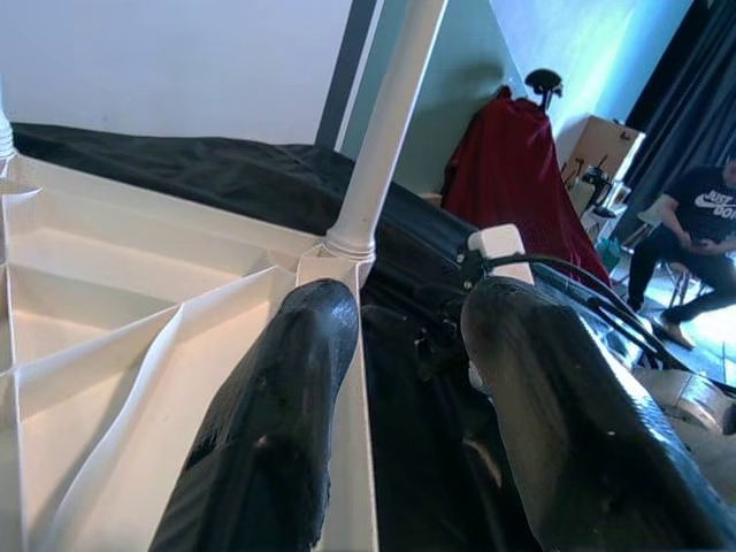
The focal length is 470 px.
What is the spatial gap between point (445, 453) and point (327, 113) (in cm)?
73.9

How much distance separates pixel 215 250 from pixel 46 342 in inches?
6.36

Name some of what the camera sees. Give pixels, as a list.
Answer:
- red cloth (519,173)
- seated person (690,242)

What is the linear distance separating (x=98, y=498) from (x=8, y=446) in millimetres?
47

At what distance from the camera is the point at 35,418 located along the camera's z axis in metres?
0.22

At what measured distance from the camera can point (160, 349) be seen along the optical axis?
0.920 feet

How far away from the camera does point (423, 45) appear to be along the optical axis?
1.328 ft

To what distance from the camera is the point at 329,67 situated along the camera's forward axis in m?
0.87

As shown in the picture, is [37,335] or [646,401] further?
[37,335]

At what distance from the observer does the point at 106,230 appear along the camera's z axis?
1.267ft

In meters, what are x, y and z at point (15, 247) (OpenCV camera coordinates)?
(-0.259, -0.021, 0.335)

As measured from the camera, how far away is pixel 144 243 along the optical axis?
1.285ft

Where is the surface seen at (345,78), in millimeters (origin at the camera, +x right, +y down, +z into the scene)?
(-53, -382, 901)

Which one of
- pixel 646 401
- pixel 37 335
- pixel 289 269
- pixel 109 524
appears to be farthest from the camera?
pixel 289 269

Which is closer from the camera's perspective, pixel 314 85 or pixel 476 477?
pixel 476 477

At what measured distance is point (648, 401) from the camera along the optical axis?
2.45 inches

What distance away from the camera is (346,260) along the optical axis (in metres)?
0.45

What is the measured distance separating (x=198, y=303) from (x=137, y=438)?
108 mm
